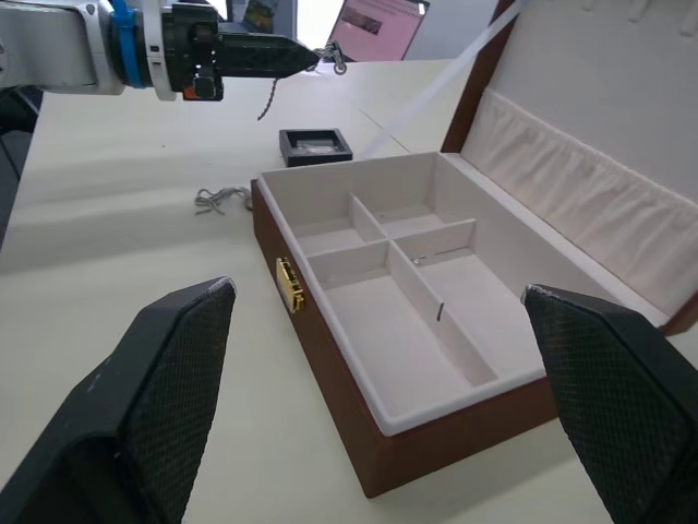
From the lens, the spot at pixel 148,399 is about 6.0cm away.
In this image, the depth of the spot at pixel 97,216 is roughly 35.5cm.
The spot at pixel 381,292 is at a depth of 30.3cm.
